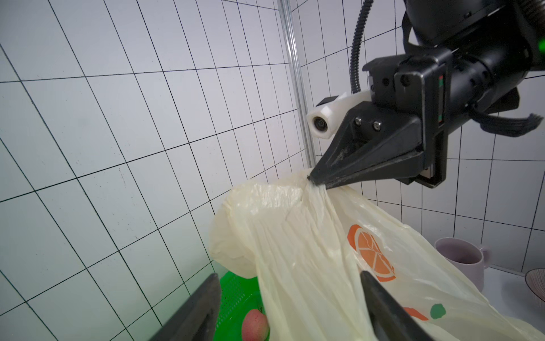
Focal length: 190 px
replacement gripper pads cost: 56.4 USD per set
Input: Is the bag at 309,236 farther from the camera than the reddish peach at 255,324? (Y/N)
Output: N
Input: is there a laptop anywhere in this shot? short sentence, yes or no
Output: No, there's no laptop in view.
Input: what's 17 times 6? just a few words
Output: 102
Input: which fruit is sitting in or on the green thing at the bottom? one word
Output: Peach
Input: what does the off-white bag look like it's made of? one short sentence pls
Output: It looks like thin plastic.
Input: Please compute the straight-line distance between the green basket at 233,295 and the spot at pixel 137,27.
Output: About 66.9 centimetres apart.
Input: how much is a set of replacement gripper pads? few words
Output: 56.4 USD per set
